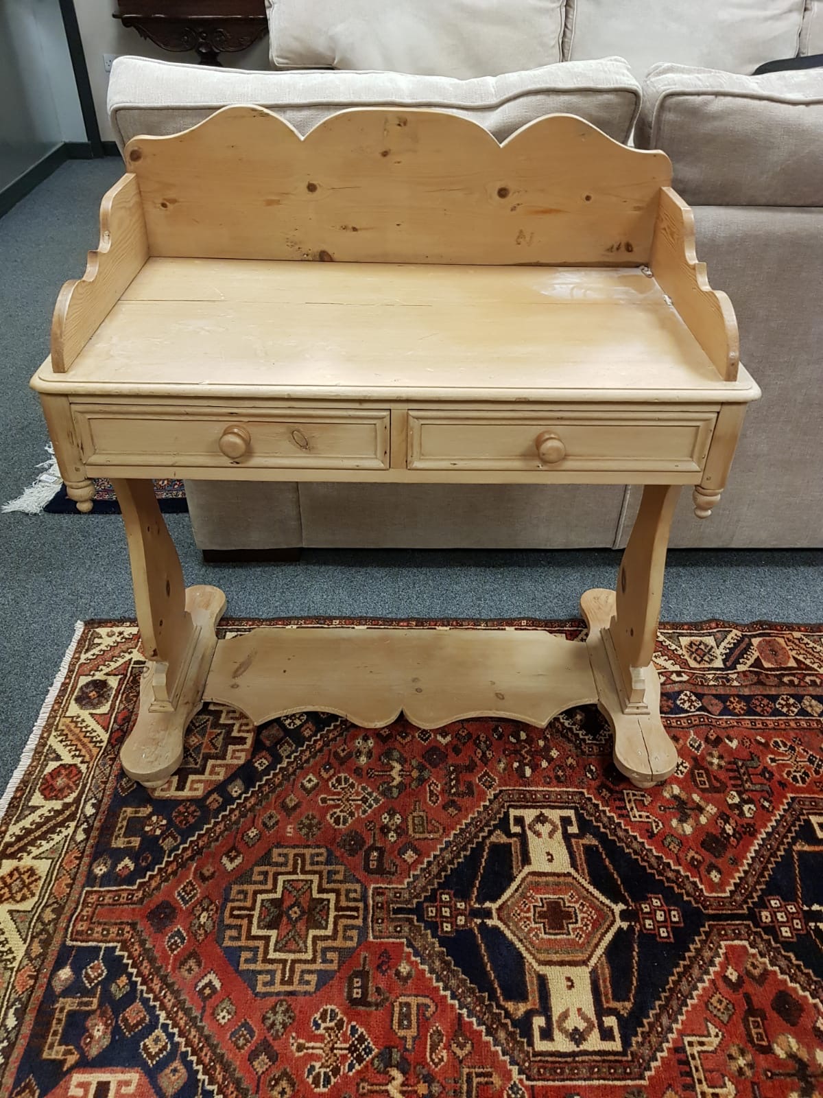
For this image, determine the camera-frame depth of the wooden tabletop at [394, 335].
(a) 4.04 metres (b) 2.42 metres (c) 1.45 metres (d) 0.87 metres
c
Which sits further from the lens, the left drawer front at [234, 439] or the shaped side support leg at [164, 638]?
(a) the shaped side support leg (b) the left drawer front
a
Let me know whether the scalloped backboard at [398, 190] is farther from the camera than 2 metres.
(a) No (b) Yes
a
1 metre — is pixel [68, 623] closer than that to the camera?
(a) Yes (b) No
b
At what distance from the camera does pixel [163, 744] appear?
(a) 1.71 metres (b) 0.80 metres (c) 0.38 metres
a
